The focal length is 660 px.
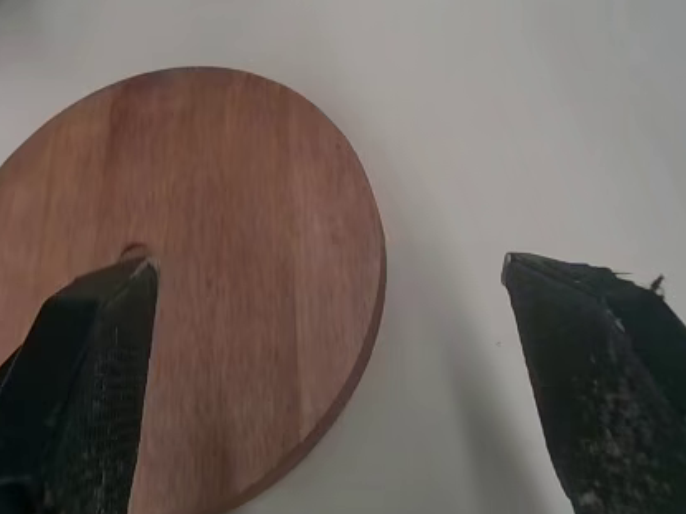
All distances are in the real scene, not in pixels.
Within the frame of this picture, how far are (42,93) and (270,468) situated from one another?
17.1 cm

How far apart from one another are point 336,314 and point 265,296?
2.0cm

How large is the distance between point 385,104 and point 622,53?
0.071 metres

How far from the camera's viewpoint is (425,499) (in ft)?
0.531

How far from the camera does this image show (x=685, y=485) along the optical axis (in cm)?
6.6

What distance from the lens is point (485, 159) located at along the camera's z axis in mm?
192

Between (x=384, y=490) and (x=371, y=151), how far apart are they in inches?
3.81

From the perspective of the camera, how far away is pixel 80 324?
72 millimetres

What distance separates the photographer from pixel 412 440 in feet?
0.550

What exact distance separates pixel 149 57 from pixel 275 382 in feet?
0.451

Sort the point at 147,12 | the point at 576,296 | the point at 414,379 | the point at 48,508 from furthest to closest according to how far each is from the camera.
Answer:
the point at 147,12 > the point at 414,379 > the point at 576,296 > the point at 48,508

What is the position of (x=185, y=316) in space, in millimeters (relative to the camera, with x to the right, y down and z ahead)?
(-44, 17, 181)

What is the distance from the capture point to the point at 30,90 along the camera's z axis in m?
0.242

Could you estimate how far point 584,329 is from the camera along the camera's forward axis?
82 millimetres

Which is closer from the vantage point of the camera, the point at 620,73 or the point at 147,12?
the point at 620,73

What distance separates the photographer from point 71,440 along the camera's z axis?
6.4 centimetres

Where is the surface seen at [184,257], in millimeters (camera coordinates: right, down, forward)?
(-46, 0, 188)

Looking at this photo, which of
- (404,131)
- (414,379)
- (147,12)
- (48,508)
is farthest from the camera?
(147,12)

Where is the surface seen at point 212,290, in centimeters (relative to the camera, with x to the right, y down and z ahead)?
(-3.7, 0.9, 18.2)

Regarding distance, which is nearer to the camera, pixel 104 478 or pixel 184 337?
pixel 104 478

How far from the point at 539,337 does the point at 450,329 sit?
0.081 metres

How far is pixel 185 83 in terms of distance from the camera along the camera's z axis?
21.2 centimetres

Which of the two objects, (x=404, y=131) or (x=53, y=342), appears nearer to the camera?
(x=53, y=342)
